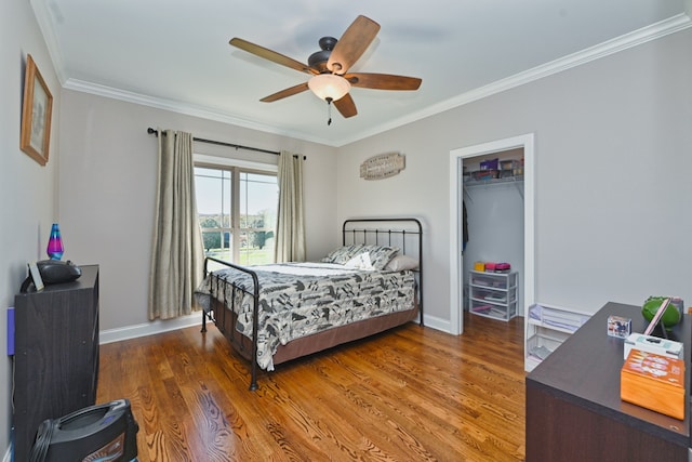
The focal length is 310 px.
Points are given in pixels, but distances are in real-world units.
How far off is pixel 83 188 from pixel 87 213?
244mm

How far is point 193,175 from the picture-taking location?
3.56m

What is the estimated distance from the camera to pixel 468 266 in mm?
4734

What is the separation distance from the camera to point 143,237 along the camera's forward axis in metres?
3.37

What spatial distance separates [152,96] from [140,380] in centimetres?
281

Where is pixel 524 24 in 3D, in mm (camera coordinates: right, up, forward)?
(1243, 1434, 2152)

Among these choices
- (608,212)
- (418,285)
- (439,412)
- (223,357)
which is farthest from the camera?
(418,285)

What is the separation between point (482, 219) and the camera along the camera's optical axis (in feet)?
15.1

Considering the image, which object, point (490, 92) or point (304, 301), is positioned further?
point (490, 92)

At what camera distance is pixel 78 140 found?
9.87ft

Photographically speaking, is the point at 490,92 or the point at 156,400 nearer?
the point at 156,400

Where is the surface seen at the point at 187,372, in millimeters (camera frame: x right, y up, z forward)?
(-1317, -1178, 2576)

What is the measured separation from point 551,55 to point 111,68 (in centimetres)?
378

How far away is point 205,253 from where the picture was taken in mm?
3852

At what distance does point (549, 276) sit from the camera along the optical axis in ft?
8.93

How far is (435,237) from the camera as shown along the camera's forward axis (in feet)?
11.9

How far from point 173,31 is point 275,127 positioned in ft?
6.91

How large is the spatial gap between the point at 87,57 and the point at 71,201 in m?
1.31

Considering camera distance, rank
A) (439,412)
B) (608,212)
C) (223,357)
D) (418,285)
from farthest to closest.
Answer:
(418,285) > (223,357) > (608,212) > (439,412)

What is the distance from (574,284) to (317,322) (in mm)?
2192

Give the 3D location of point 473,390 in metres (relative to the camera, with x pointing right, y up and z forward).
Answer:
(0.94, -1.18, 2.29)

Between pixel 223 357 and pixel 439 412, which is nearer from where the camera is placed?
pixel 439 412

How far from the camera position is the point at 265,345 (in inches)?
93.4
